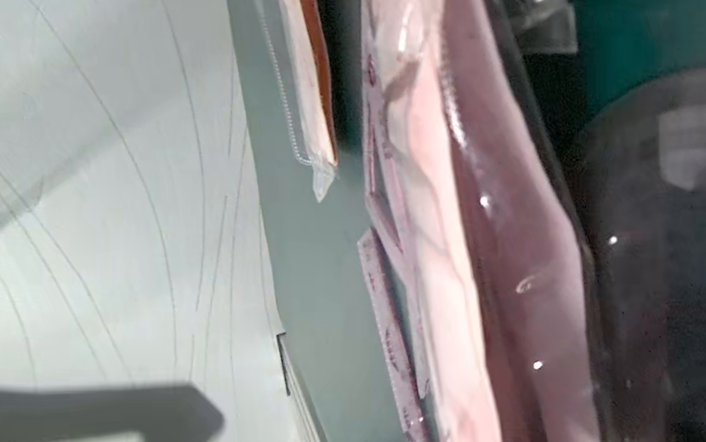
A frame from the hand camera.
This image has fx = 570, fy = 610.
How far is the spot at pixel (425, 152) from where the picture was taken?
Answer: About 3.7 in from the camera.
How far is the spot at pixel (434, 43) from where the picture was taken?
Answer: About 3.4 in from the camera.
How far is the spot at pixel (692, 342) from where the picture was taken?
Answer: About 3.0 in from the camera.
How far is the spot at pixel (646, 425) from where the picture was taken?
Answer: About 3.5 in from the camera.
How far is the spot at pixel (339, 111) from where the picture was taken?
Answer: About 9.9 in from the camera.
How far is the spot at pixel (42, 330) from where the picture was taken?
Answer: About 27.2 in from the camera.
